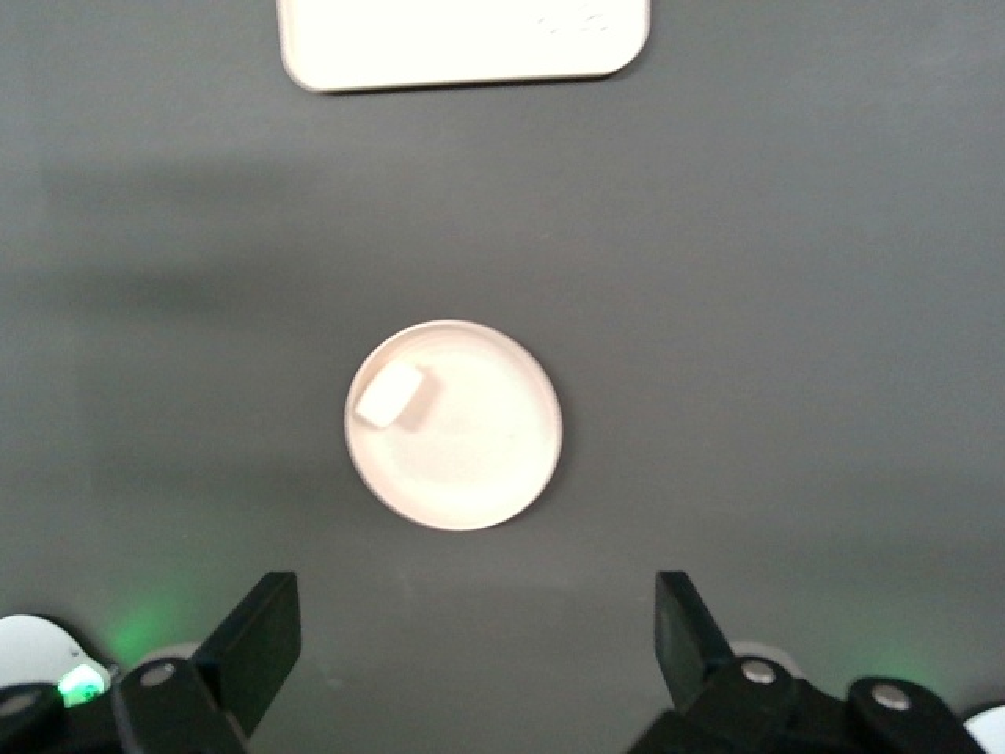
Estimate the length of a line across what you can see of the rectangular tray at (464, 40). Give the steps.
Real size ≈ 31.0 cm
Edge pixels: (280, 46), (644, 46)
Size in pixels = 644 - 280 = 364 px
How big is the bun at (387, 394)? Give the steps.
Real size ≈ 6.6 cm
Edge pixels: (366, 423), (411, 364)
Size in pixels = √((411 - 366)² + (423 - 364)²) = 74 px
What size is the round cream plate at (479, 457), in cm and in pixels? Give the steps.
Real size ≈ 20.1 cm
Edge pixels: (344, 425), (561, 425)
Size in pixels = 561 - 344 = 217 px
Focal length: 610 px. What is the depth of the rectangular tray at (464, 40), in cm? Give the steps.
Depth = focal length × real size / size in pixels = 610 × 31.0 / 364 = 52.0 cm
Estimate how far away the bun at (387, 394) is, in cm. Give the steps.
Depth = focal length × real size / size in pixels = 610 × 6.6 / 74 = 54.4 cm
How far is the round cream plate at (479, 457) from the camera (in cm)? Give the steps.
Depth = focal length × real size / size in pixels = 610 × 20.1 / 217 = 56.5 cm
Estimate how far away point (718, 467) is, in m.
0.554
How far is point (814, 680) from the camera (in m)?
0.585
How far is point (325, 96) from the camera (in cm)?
52.8
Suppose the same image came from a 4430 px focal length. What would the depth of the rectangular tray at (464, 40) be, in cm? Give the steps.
Depth = focal length × real size / size in pixels = 4430 × 31.0 / 364 = 377.3 cm
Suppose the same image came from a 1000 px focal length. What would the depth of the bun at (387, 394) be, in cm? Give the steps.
Depth = focal length × real size / size in pixels = 1000 × 6.6 / 74 = 89.2 cm
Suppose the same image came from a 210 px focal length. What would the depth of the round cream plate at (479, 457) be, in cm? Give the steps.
Depth = focal length × real size / size in pixels = 210 × 20.1 / 217 = 19.5 cm
